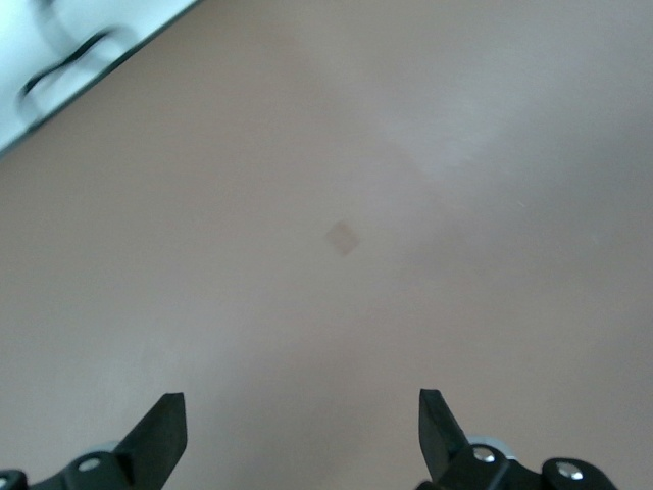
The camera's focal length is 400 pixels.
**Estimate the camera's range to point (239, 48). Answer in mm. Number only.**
397

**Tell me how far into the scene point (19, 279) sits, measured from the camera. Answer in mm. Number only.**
400

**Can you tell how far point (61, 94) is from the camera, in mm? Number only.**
386

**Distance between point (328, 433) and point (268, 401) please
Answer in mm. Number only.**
66

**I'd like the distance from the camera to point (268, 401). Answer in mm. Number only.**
388

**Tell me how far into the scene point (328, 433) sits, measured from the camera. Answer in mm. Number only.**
385

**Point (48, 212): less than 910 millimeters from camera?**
yes

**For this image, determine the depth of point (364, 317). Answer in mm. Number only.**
387

